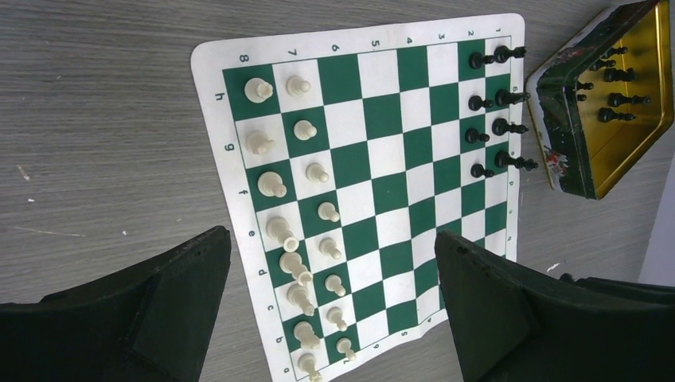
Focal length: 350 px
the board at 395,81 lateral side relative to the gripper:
Right.
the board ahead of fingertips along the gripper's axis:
19.0 cm.
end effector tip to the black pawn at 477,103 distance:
27.0 cm.
